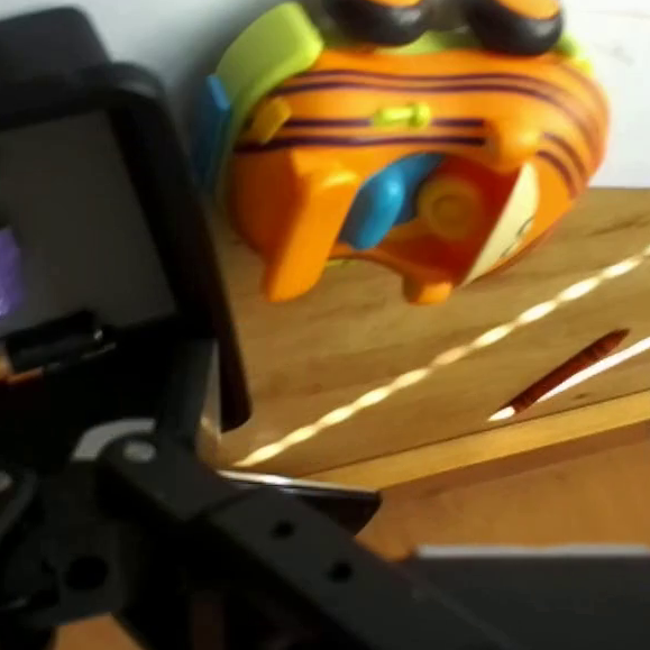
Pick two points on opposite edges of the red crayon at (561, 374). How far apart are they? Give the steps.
Real size ≈ 8.8 cm
Opposite edges: (508, 410), (629, 329)
Apparent size = √((629 − 508)² + (410 − 329)²) = 146 px
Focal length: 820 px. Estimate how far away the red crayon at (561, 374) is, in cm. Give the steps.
Distance = focal length × real size ÷ apparent size = 820 × 8.8 ÷ 146 = 49.4 cm
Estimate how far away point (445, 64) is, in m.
0.22
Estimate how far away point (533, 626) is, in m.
0.08
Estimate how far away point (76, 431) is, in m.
0.30
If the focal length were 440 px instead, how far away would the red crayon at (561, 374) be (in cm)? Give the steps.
Distance = focal length × real size ÷ apparent size = 440 × 8.8 ÷ 146 = 26.5 cm
